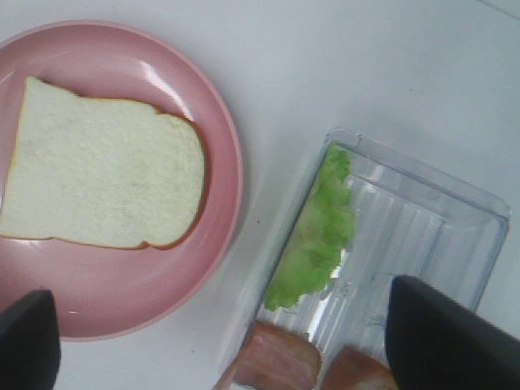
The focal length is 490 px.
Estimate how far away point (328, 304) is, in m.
0.361
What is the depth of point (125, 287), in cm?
34.5
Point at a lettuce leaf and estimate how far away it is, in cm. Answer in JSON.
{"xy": [324, 228], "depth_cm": 28.5}
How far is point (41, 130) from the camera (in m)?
0.324
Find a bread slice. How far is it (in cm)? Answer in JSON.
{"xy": [106, 172], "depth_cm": 32.6}
